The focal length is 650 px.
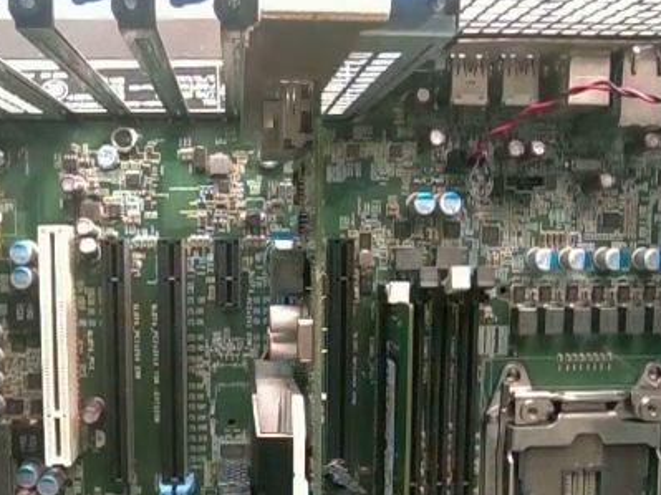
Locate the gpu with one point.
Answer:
(279, 447)

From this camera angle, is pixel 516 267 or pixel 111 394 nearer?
pixel 111 394

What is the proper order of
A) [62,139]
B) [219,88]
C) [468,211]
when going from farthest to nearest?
[468,211]
[62,139]
[219,88]

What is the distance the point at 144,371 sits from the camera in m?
0.235

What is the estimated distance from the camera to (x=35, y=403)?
22.9 cm

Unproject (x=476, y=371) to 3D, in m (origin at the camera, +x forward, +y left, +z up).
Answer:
(0.251, -0.054, -0.047)

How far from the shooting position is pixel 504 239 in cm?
25.4

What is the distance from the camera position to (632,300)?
26.2cm

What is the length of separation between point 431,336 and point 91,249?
0.413ft

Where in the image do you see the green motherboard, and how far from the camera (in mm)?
(206,192), 237 mm

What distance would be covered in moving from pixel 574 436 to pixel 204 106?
183 millimetres

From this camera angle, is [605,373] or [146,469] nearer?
[146,469]

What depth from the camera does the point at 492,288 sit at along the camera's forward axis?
0.254 metres

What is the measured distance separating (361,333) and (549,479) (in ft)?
0.304

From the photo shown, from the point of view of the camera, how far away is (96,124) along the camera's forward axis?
0.231 metres

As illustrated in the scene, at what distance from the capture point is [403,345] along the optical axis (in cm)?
22.2

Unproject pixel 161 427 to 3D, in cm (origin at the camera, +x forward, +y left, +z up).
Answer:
(23.5, 6.3, -6.7)

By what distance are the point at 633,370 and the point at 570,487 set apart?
0.051 m

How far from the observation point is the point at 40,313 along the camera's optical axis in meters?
0.227
